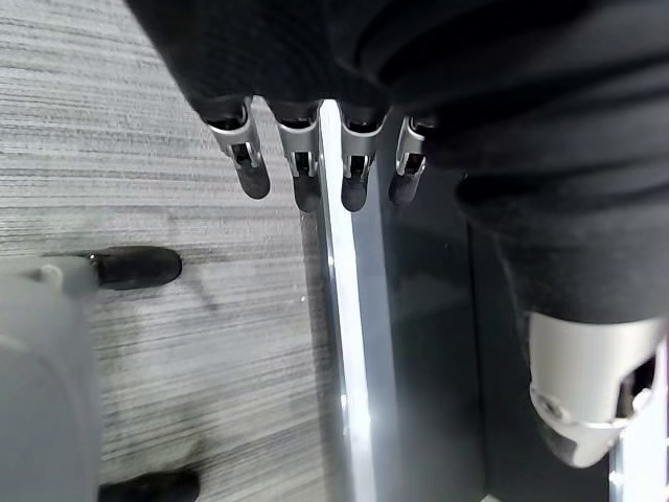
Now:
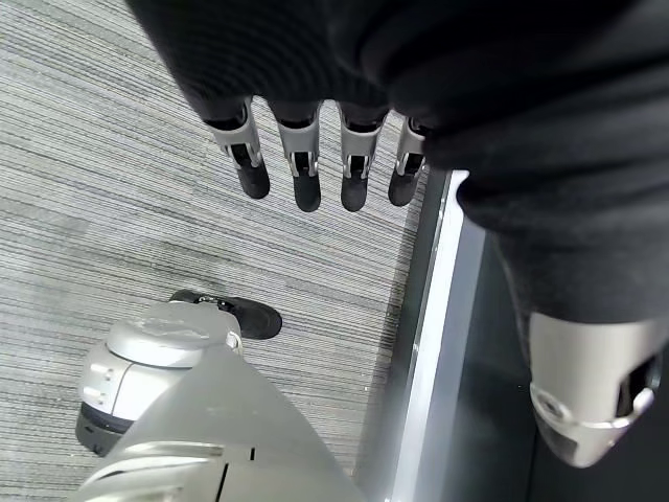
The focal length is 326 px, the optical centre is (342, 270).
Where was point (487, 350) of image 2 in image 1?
[403, 219]
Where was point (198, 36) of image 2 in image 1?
on the gripper
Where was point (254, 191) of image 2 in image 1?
on the gripper
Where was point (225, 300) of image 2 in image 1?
[97, 253]
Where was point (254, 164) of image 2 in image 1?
on the gripper
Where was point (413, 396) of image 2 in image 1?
[338, 285]
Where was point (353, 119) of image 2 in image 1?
on the gripper
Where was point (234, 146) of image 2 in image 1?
on the gripper
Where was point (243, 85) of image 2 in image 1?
on the gripper
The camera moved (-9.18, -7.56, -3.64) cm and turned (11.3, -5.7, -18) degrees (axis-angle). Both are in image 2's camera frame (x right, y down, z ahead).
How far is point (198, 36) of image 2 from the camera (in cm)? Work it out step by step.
In image 1: it moves with the camera, so can't triangulate
Depth by eye ≈ 6.4 cm
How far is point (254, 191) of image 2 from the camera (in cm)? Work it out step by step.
In image 1: it moves with the camera, so can't triangulate
Depth by eye ≈ 17.2 cm
